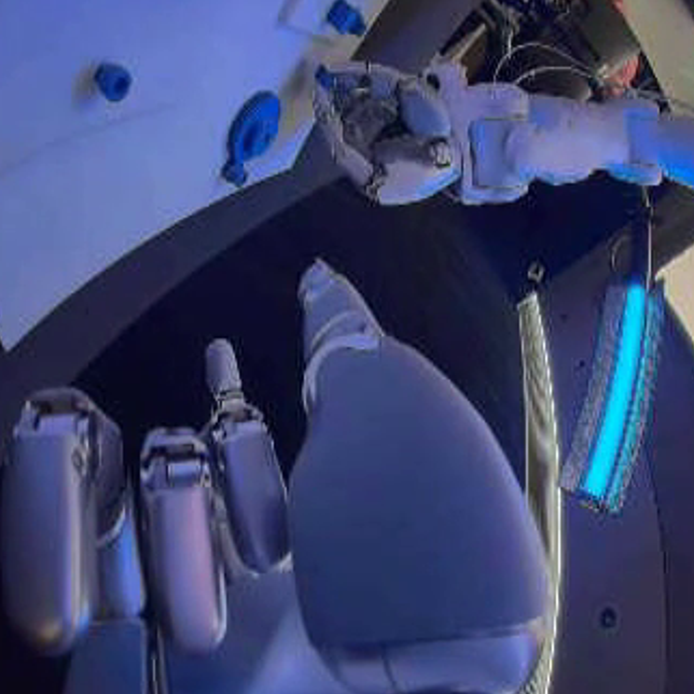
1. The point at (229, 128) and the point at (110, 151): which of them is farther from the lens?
the point at (229, 128)
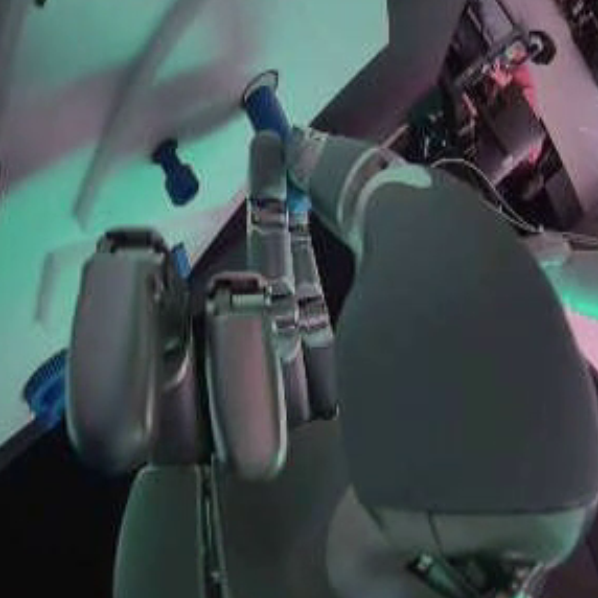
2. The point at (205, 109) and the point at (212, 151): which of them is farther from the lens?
the point at (212, 151)
